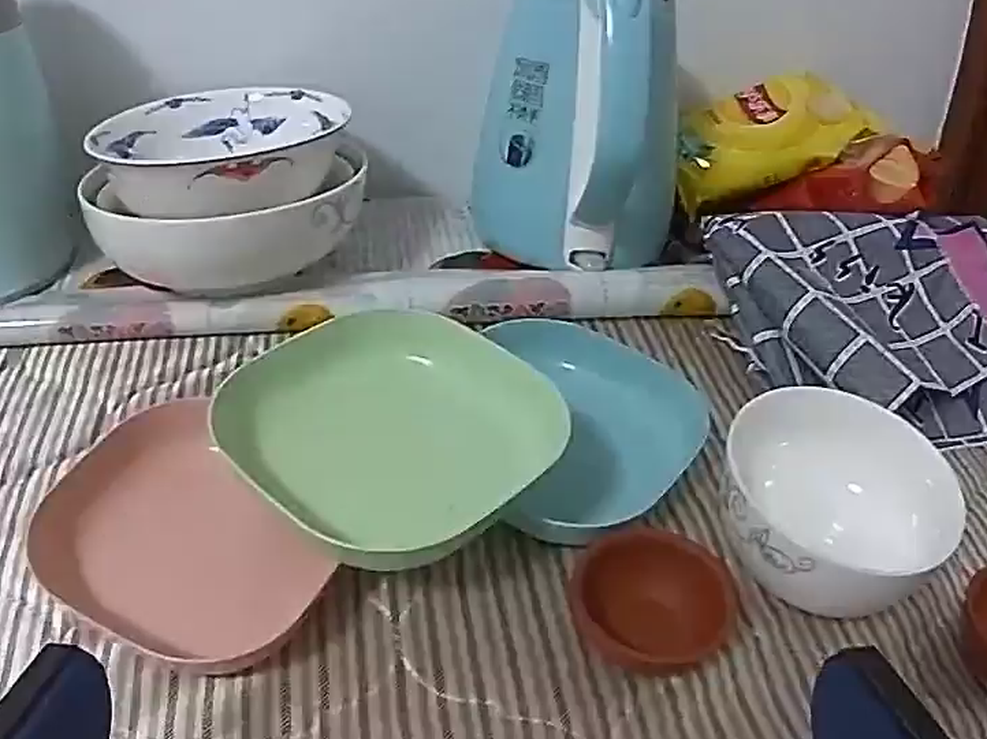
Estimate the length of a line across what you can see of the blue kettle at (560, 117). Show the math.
Real size: about 12.8 cm
Opposite edges: (485, 115), (674, 122)
Apparent size = sqrt((674 - 485)^2 + (122 - 115)^2) = 189 px
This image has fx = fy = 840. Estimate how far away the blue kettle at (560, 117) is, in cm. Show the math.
Distance from the camera = focal length * real size / apparent size = 840 * 12.8 / 189 = 56.9 cm
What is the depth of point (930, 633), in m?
0.362
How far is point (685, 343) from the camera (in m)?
0.531
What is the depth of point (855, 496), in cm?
39.6
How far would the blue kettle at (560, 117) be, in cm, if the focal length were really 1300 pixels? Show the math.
Distance from the camera = focal length * real size / apparent size = 1300 * 12.8 / 189 = 88.0 cm
